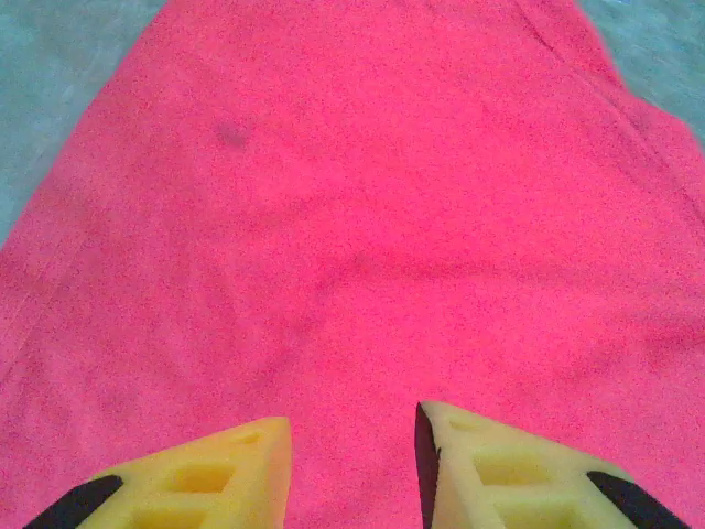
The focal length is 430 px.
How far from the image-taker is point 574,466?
0.211 ft

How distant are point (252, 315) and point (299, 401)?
4.4cm

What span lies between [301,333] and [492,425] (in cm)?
11.5

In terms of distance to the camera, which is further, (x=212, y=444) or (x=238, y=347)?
(x=238, y=347)

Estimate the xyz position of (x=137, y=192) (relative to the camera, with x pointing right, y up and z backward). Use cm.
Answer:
(-7.8, 2.7, -16.1)

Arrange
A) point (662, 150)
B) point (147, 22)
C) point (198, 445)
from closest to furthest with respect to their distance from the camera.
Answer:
1. point (198, 445)
2. point (147, 22)
3. point (662, 150)

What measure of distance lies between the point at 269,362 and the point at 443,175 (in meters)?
0.114

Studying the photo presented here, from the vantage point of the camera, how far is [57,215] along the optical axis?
15.3 centimetres

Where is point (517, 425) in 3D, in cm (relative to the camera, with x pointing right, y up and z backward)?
(9.0, -8.5, -22.8)

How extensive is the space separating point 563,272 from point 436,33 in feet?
0.447

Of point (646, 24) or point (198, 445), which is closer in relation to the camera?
point (198, 445)

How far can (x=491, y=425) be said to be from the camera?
0.263ft

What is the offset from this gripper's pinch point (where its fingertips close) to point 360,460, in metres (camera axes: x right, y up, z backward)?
(0.005, -0.055, -0.106)

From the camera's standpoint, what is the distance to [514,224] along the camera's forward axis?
0.216 meters

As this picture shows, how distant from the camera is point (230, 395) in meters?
0.178

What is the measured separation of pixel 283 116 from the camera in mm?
175

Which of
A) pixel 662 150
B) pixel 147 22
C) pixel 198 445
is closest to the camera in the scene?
pixel 198 445

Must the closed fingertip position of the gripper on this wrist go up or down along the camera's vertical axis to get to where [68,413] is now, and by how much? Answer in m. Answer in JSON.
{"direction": "down", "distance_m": 0.020}

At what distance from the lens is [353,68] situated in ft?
0.600

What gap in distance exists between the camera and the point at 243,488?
61 mm

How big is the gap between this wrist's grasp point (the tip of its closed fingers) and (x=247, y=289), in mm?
96

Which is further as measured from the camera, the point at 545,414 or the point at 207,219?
the point at 545,414

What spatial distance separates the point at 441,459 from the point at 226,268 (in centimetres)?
12.5

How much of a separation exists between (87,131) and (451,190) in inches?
5.93

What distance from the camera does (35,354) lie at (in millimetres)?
154

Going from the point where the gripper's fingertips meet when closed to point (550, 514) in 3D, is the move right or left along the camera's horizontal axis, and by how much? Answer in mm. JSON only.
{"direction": "right", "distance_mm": 26}

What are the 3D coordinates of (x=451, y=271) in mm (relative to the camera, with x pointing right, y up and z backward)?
(50, -3, -207)
